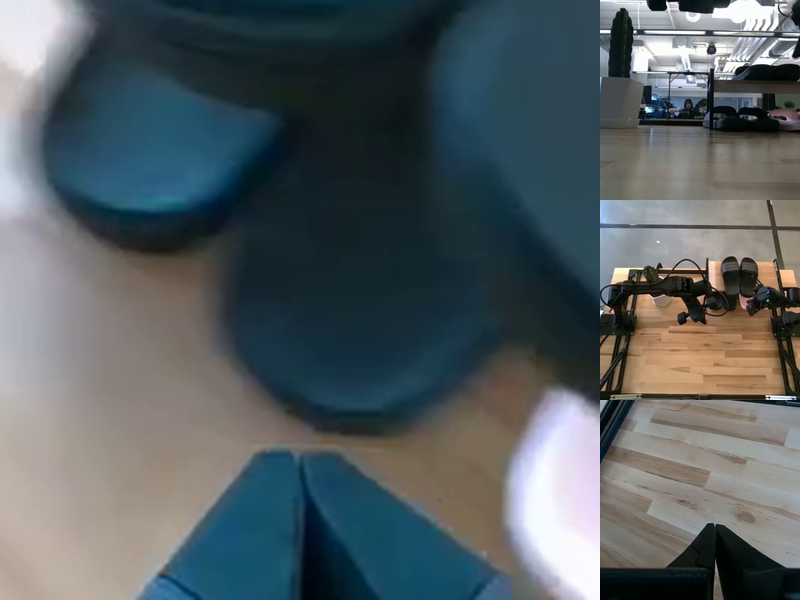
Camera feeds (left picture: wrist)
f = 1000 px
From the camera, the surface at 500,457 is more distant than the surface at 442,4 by 15.3 centimetres.
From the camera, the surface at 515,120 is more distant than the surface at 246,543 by 4.1 centimetres.
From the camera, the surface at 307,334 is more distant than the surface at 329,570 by 21.7 centimetres.
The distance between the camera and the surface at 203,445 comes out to 30.0 centimetres.
